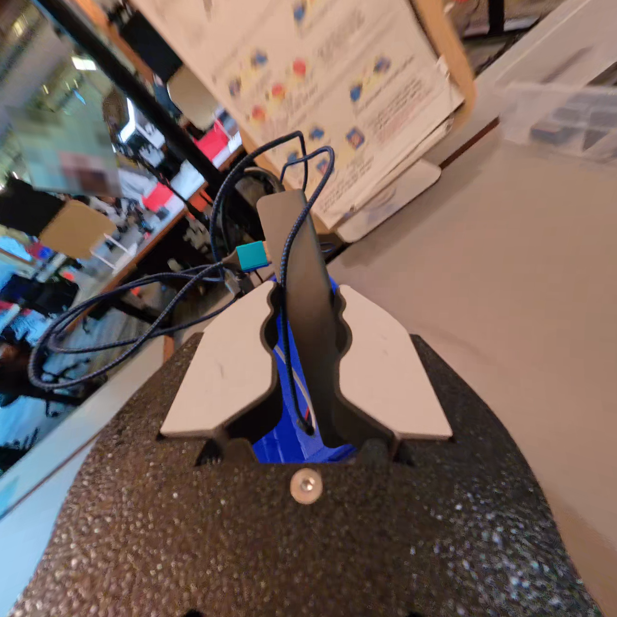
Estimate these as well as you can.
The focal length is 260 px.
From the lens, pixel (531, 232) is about 36 cm away.
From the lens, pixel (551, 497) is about 24 cm away.
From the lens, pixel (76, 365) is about 328 cm away.
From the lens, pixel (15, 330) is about 414 cm away.
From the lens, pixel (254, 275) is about 71 cm away.
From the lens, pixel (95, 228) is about 153 cm away.
